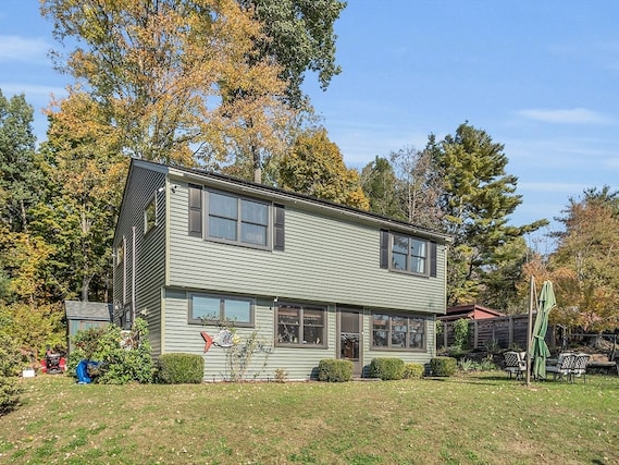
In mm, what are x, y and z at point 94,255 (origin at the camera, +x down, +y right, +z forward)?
(1338, -12599, 33449)

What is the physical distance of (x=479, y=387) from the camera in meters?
15.2

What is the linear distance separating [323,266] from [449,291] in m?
22.0

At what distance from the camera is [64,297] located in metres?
33.2

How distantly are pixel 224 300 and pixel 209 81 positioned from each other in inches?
508

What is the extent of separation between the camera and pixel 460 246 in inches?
1523

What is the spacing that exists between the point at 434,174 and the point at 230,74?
1973 cm

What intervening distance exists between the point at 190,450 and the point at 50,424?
305 cm

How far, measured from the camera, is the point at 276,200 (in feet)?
56.2

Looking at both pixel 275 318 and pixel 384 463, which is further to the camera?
pixel 275 318

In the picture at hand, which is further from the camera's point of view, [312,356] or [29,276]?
[29,276]

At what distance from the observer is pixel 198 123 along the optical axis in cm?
2573

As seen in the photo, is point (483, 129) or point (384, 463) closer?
point (384, 463)

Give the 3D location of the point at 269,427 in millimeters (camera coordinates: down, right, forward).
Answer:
(3302, -682, 9714)

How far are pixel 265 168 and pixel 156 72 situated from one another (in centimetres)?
1286

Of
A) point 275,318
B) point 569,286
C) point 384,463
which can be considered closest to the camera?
point 384,463

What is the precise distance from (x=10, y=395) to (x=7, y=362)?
2.51ft

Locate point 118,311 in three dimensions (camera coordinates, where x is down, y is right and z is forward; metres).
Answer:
(3.17, -7.63, 22.79)

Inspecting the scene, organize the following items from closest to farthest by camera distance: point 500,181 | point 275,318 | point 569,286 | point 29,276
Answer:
point 275,318
point 569,286
point 29,276
point 500,181

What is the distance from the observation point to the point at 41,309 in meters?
28.5

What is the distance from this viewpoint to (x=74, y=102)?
24.2 m

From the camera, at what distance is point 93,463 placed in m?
8.37

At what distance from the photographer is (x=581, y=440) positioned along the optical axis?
10031 mm
